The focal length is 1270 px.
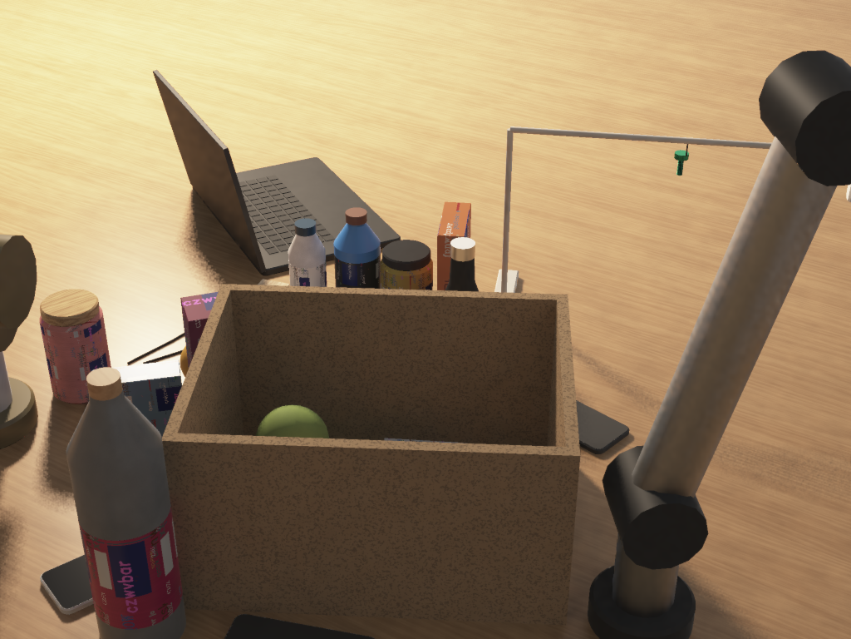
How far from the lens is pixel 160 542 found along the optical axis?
1.216m

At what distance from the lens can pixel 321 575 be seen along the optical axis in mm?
1292

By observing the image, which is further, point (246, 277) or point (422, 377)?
point (246, 277)

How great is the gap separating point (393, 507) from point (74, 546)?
40.4 centimetres

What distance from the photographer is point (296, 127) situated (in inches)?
94.89

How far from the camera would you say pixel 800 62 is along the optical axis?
1035 mm

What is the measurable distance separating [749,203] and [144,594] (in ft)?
2.218

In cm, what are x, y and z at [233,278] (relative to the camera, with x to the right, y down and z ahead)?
(-29.1, -6.2, 192.0)

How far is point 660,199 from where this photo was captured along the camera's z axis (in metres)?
2.152

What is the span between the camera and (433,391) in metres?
1.514

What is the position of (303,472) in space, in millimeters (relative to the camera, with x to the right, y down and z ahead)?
(-118, 147, 1222)

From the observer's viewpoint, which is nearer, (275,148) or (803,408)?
(803,408)

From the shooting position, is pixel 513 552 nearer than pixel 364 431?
Yes

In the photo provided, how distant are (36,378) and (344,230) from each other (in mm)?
460

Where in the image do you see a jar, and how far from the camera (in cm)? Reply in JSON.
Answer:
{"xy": [73, 342], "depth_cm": 158.5}

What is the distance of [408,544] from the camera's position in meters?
1.263

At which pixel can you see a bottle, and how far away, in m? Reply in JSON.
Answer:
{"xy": [125, 516], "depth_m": 1.175}

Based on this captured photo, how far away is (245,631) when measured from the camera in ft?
4.232
